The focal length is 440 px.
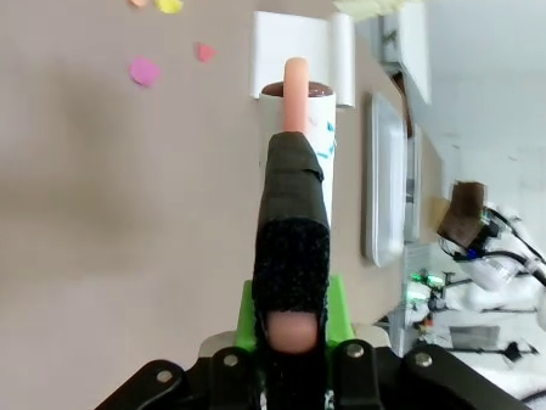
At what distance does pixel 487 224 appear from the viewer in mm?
1054

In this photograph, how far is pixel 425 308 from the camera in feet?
7.33

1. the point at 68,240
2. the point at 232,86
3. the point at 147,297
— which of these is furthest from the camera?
the point at 232,86

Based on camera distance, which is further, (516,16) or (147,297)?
(516,16)

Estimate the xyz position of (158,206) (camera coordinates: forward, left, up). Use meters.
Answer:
(0.342, 0.091, -0.001)

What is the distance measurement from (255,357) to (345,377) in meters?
0.03

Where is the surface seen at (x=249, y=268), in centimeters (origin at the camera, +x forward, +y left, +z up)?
(47.0, 2.5, -6.8)

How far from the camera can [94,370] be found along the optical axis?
0.923ft

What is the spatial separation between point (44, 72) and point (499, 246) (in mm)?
1179

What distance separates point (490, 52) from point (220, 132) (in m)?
3.87

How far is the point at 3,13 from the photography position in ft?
0.68

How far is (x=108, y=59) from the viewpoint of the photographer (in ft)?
0.94

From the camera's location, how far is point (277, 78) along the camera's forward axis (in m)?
0.47

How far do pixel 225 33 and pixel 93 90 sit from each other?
0.604 feet

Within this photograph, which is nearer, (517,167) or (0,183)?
(0,183)

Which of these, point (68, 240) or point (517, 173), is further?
point (517, 173)

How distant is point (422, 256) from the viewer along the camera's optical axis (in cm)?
268.1

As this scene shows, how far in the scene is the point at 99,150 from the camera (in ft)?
0.94

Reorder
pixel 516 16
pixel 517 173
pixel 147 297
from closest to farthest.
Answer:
pixel 147 297 → pixel 516 16 → pixel 517 173

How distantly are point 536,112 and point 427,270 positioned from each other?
2071 mm

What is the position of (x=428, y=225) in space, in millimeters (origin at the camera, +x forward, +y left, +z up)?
(2451, -908, -124)

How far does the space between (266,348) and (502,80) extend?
438.7cm

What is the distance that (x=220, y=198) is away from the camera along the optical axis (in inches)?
16.49
